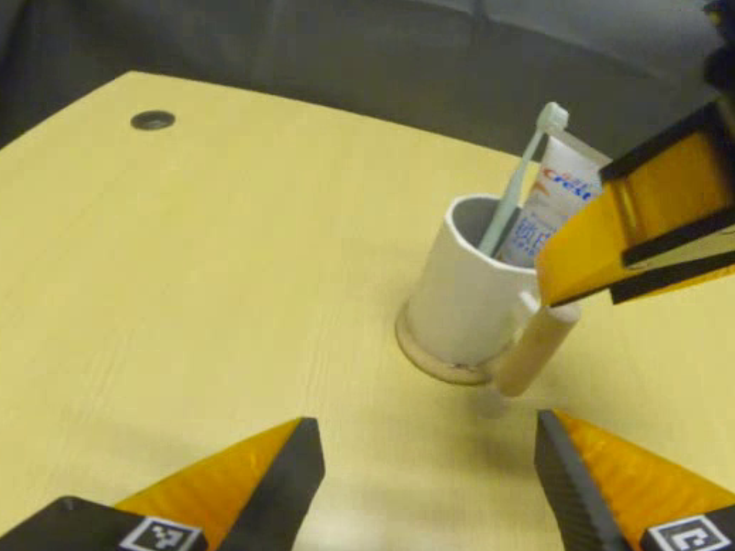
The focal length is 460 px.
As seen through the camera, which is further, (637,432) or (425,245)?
(425,245)

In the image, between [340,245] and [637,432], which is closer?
[637,432]

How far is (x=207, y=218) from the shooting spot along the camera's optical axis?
1.295 feet

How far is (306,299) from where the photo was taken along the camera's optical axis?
0.351m

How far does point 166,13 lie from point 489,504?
89.5cm

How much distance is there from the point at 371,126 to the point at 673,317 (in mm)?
468

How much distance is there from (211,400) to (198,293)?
100mm

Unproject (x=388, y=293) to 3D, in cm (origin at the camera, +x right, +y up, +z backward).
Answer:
(1.7, -1.7, -37.0)

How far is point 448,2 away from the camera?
54.5cm

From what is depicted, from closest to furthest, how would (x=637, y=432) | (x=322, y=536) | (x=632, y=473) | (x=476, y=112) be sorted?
1. (x=632, y=473)
2. (x=322, y=536)
3. (x=637, y=432)
4. (x=476, y=112)

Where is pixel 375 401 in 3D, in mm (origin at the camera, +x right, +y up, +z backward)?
(4, -97, -295)

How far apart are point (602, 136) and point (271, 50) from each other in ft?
1.864

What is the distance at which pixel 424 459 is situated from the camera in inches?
10.54

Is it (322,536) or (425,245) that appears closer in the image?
(322,536)

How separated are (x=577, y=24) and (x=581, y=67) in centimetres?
7.8

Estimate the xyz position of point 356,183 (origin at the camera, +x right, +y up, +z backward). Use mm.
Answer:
(-14, 113, -482)

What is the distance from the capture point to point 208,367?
0.945ft

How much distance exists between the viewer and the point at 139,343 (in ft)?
0.944

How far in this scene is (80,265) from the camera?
323 mm

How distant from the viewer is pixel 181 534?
0.077 metres

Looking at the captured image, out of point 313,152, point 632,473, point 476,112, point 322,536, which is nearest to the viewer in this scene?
point 632,473

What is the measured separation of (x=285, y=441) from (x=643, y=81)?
731mm

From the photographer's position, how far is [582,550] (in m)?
0.083
